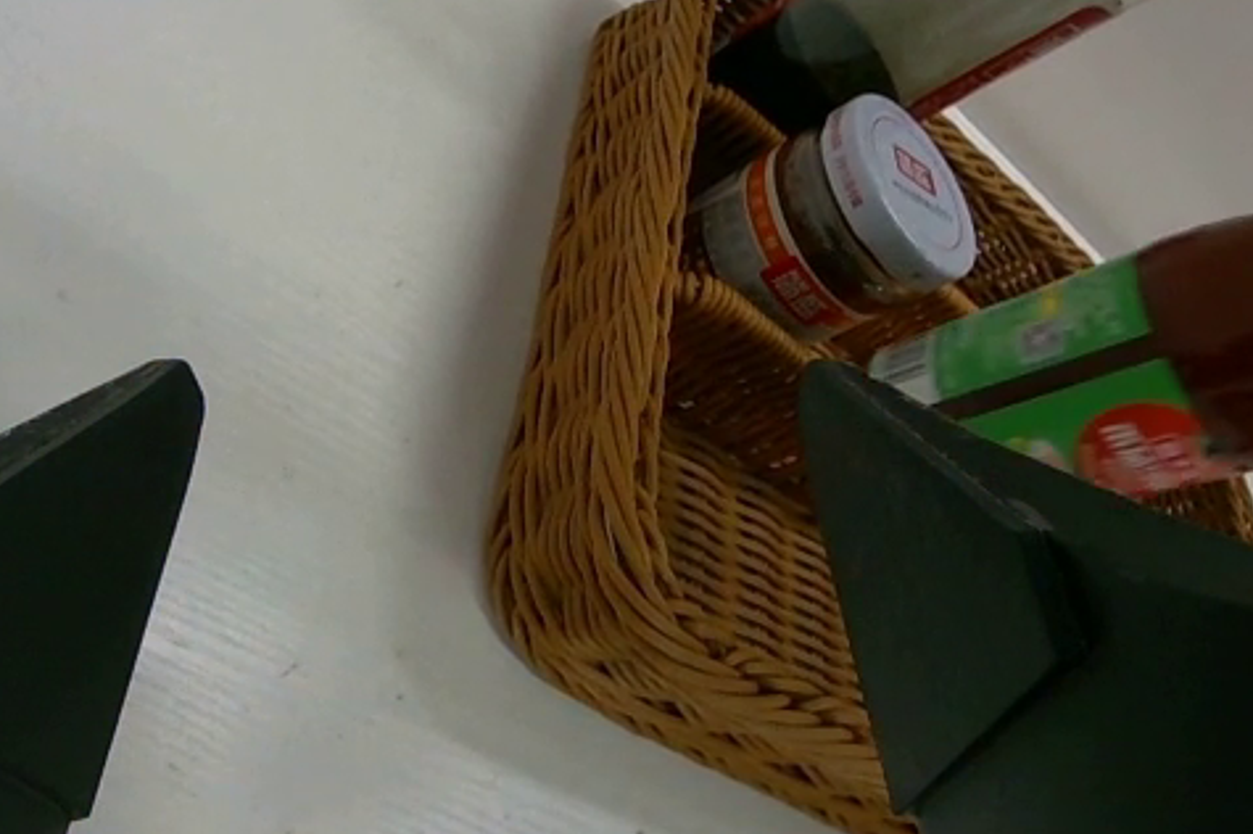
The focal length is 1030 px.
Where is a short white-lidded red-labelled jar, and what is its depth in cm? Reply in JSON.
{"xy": [848, 223], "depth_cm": 28.9}
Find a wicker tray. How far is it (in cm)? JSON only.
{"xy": [660, 584], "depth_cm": 22.8}
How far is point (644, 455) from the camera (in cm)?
24.4
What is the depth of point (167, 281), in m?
0.253
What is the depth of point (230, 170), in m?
0.279
